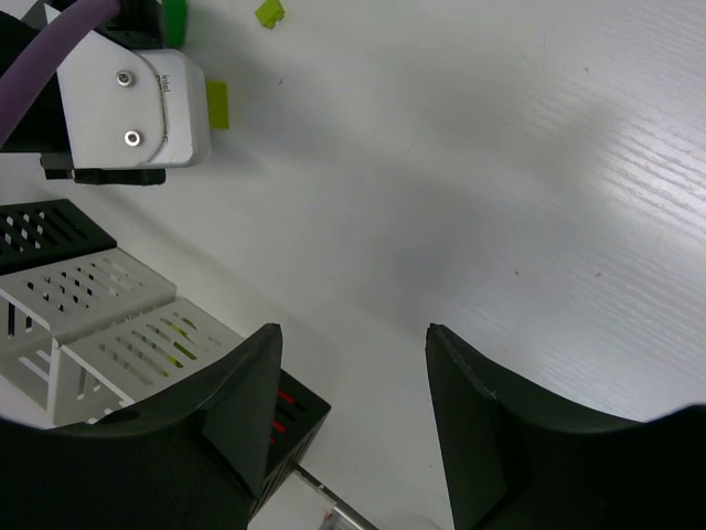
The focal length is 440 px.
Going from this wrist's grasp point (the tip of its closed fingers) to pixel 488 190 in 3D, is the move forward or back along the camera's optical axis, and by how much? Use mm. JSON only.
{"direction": "forward", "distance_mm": 93}

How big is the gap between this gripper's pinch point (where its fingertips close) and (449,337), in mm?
36

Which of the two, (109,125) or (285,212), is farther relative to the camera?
(285,212)

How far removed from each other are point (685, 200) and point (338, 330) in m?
0.215

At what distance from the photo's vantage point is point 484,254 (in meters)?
0.252

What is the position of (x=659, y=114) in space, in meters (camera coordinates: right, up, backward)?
(0.139, 0.073, -0.200)

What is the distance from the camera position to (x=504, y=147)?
0.765 feet

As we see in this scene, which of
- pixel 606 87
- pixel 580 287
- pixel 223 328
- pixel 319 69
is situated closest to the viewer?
pixel 606 87

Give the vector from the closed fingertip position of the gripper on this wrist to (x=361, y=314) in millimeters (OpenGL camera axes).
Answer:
(3, -8, -150)

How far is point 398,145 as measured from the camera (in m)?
0.258

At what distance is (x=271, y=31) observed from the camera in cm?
27.5

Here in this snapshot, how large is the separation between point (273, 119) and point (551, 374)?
0.781 ft

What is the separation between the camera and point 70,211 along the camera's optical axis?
0.394 meters

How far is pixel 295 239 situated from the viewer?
1.007 ft

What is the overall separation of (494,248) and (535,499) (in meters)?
0.200

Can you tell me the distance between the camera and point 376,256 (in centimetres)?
28.2

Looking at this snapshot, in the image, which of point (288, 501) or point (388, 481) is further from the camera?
point (288, 501)

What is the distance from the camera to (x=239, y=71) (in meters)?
0.292

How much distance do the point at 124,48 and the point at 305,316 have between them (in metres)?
0.210

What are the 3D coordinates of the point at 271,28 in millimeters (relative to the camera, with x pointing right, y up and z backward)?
(-56, 153, -273)

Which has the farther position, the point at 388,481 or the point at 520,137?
the point at 388,481

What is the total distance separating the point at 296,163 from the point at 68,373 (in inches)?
8.43

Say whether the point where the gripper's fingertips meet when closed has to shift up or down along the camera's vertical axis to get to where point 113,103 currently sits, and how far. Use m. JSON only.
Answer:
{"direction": "up", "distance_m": 0.080}

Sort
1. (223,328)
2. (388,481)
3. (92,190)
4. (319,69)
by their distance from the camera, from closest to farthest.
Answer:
1. (319,69)
2. (388,481)
3. (223,328)
4. (92,190)

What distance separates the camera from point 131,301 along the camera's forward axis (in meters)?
0.334

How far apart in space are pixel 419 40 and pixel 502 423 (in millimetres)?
225

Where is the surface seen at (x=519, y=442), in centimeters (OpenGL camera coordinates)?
(2.4, -2.6, -6.5)
